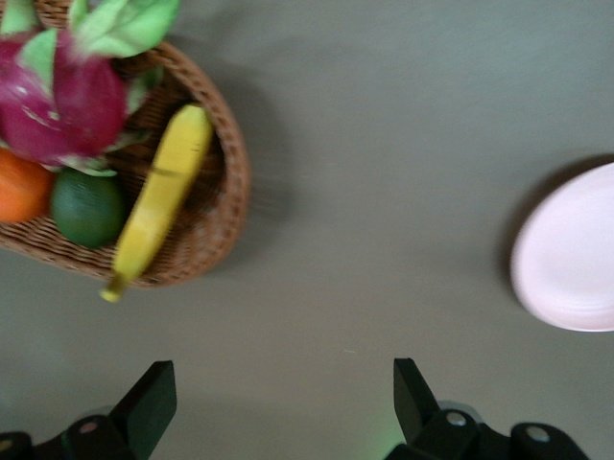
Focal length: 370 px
Q: Which way, and how far, should the hand shift sideways to be centered on the banana at pixel [188, 134]?
A: Left by 8.8 centimeters
Q: Which way, and how far, should the hand shift sideways to be centered on the pink plate at pixel [563, 248]?
A: Right by 28.2 centimeters
Q: Which way, and how far, should the hand shift sideways to be centered on the wicker basket at pixel [209, 222]?
A: Left by 8.8 centimeters
Q: How far in front of the end effector tip, along its axis, is the wicker basket at pixel [209, 222]?
A: About 21.8 centimeters
Q: In the end effector frame, what up/down move lines me up with the banana at pixel [188, 134]?
A: Up by 12.3 centimeters
Q: distance from camera to the banana at pixel [188, 134]?
A: About 30.9 centimeters
Q: how far do I still have to push forward to be even with the pink plate at pixel [563, 248]
A: About 22.6 centimeters
Q: Find how much the wicker basket at pixel [209, 222] is above or below the end effector axis, per the wrist camera.
A: Up by 4.4 centimeters
